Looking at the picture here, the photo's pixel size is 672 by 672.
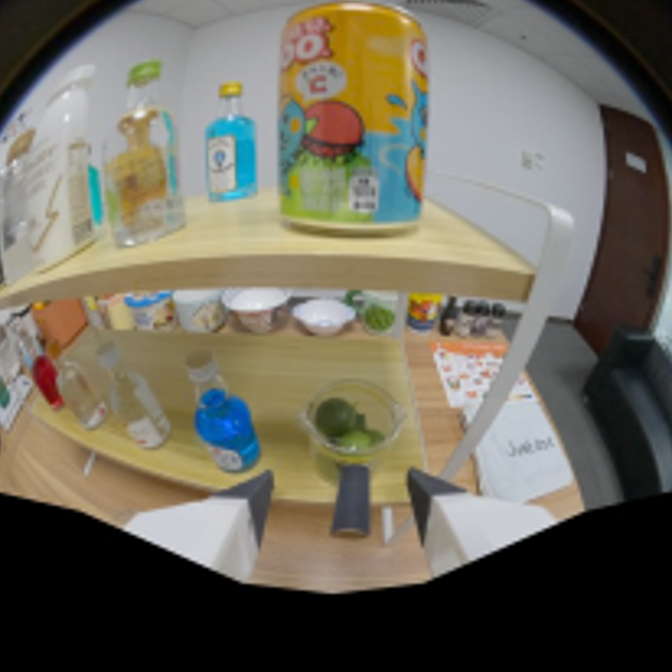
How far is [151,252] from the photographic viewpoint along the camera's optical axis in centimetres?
8.4

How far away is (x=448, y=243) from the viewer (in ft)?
0.298

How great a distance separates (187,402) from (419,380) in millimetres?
394

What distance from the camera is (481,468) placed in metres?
0.328

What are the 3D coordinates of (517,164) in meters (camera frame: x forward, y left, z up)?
(1.441, -1.308, 1.238)

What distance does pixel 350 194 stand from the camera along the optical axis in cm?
7.7

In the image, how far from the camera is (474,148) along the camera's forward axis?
1.431 metres

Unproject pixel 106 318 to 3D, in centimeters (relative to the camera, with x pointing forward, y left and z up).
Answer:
(58.4, 62.4, 5.0)

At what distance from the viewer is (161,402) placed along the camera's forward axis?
0.781 ft

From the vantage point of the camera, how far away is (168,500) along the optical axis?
28.8cm

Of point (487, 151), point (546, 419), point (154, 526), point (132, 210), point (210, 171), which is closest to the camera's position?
point (154, 526)

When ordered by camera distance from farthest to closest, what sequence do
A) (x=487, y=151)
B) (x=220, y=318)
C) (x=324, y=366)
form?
(x=487, y=151)
(x=220, y=318)
(x=324, y=366)

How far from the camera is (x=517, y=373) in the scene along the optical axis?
9.3 centimetres

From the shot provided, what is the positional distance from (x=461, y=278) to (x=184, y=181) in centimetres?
220.0

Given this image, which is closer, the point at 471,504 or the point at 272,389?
the point at 471,504

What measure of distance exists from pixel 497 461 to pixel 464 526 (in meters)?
0.349

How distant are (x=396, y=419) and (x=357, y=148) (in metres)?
0.147

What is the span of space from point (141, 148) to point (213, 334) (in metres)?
0.281

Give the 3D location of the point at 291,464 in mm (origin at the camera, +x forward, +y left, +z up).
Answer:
(198, 33, -97)

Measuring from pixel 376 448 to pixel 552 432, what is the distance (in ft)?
1.403

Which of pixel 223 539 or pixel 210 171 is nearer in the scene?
pixel 223 539

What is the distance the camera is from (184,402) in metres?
0.241

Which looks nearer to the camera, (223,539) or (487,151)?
(223,539)
